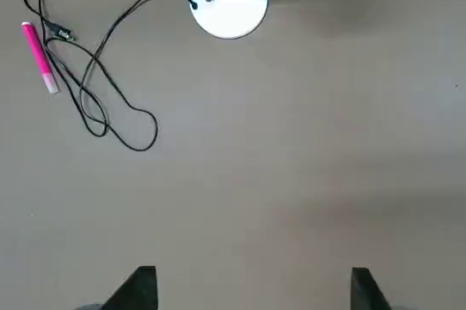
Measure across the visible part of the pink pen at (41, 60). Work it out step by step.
Actual size ≈ 13.3 cm
Edges: (26, 22), (54, 92)
Size in pixels = sqrt((54 - 26)^2 + (92 - 22)^2) = 75 px
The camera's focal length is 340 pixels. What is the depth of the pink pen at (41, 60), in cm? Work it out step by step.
Distance from the camera = focal length * actual size / size in pixels = 340 * 13.3 / 75 = 60.3 cm
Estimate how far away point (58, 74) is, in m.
0.619
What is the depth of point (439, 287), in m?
0.633
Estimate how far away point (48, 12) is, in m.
0.609
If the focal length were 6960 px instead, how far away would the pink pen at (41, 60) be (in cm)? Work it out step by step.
Distance from the camera = focal length * actual size / size in pixels = 6960 * 13.3 / 75 = 1234.2 cm
